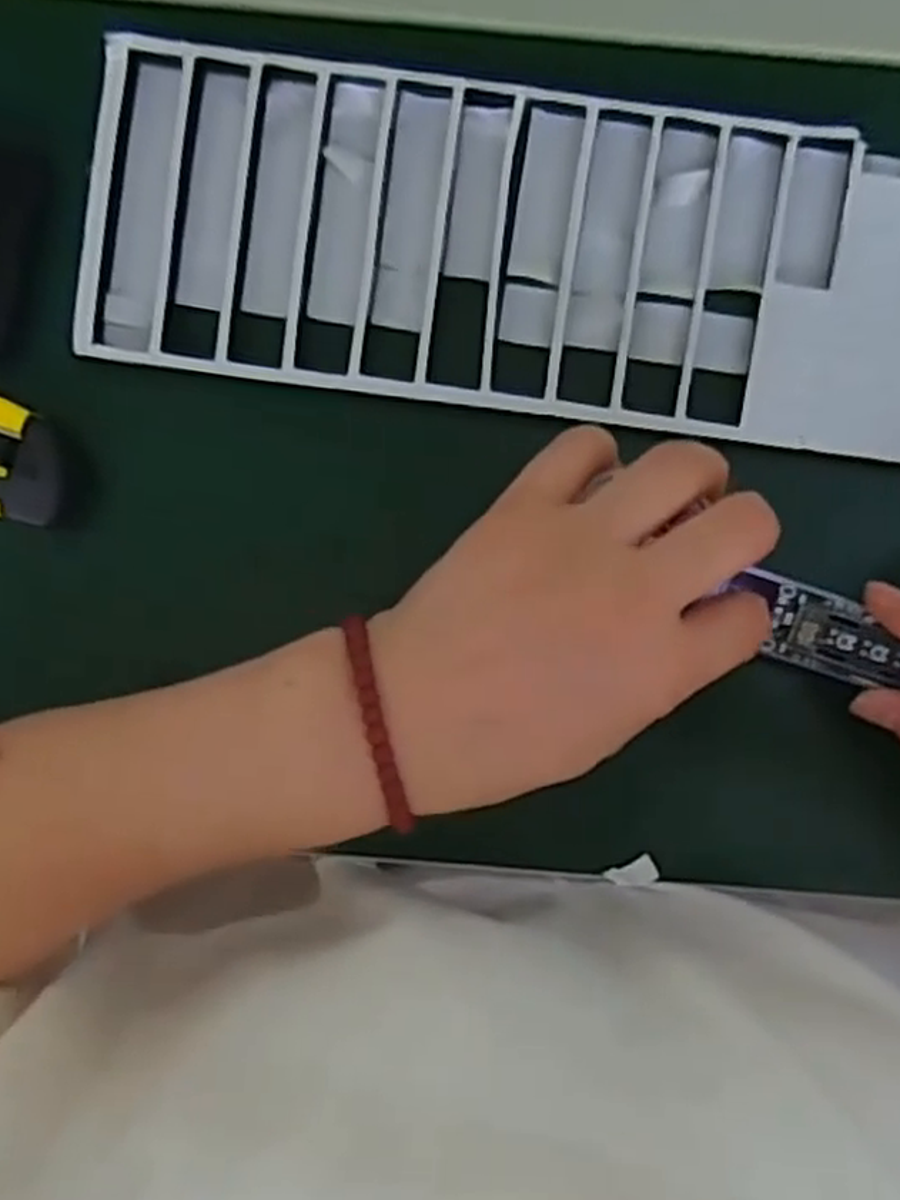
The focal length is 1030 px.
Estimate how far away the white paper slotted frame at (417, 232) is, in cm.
36.2
